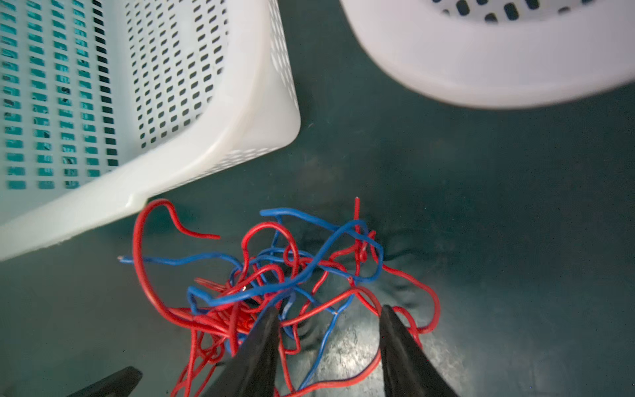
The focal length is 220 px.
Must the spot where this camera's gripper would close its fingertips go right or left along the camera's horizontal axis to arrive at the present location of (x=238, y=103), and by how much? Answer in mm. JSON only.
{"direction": "left", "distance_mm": 24}

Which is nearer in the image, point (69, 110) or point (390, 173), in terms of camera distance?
point (390, 173)

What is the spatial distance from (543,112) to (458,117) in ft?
0.131

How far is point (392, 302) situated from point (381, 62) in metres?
0.135

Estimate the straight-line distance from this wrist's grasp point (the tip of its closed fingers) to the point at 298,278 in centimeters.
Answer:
3.3

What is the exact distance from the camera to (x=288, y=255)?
6.46 inches

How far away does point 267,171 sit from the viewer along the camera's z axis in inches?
7.18

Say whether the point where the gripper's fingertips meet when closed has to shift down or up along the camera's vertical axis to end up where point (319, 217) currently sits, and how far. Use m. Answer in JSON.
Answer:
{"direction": "up", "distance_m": 0.032}

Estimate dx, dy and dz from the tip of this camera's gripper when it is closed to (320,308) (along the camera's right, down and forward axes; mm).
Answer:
(-4, 21, 51)

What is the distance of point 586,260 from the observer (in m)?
0.111

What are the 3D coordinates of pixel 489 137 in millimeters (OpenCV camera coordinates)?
(92, -29, 127)

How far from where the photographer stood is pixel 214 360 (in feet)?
0.609

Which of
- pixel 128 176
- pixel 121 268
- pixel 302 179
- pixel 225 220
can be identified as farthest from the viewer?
pixel 121 268

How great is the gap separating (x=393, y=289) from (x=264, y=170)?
0.418 ft

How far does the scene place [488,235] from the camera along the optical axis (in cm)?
12.6

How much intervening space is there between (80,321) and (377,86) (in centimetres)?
42.2

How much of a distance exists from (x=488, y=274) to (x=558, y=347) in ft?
0.141

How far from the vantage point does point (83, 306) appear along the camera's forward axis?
275 millimetres

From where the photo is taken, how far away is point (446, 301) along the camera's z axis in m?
0.132

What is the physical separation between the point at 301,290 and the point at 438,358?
0.094m

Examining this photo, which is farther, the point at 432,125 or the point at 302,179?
the point at 302,179

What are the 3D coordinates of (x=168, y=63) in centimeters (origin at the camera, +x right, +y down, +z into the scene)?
(-15.8, -11.7, 21.9)

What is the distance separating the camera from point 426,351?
13.6 cm

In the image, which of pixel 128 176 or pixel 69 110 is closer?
pixel 128 176

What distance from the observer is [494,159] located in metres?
0.126

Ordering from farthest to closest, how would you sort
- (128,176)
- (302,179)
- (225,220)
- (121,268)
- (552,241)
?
(121,268)
(225,220)
(302,179)
(552,241)
(128,176)

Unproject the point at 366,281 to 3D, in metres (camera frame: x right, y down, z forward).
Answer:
(0.025, 0.054, 0.144)
